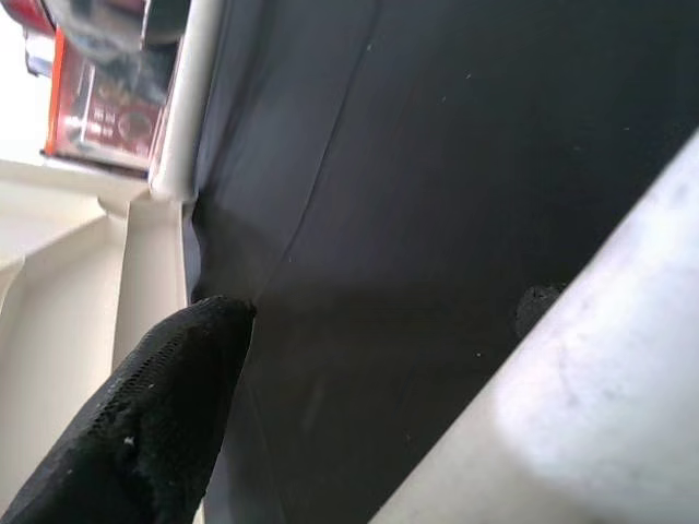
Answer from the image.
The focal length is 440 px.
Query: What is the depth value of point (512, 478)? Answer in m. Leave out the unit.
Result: 0.064
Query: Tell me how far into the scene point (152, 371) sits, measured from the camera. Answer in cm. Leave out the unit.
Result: 6.7
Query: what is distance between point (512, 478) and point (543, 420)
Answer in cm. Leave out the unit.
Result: 1.0
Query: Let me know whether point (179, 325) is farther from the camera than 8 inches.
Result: no
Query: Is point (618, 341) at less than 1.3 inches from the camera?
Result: no
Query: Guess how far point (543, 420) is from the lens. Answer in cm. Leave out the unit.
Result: 6.4
